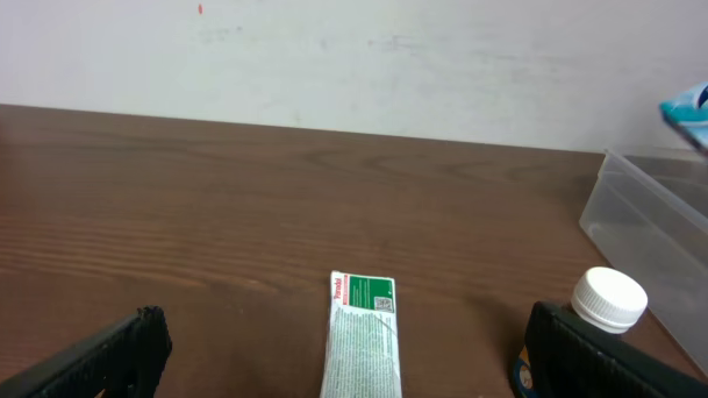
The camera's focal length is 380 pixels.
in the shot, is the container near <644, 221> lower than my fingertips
Nope.
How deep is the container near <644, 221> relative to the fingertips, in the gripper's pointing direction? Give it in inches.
9.0 in.
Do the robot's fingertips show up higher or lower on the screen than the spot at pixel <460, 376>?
Higher.
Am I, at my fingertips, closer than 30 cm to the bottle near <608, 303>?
Yep.
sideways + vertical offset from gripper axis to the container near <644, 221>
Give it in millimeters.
283 mm to the right, then 107 mm down.
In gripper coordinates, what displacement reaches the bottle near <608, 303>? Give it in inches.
5.5 in to the right, then 2.6 in down, then 3.0 in forward.
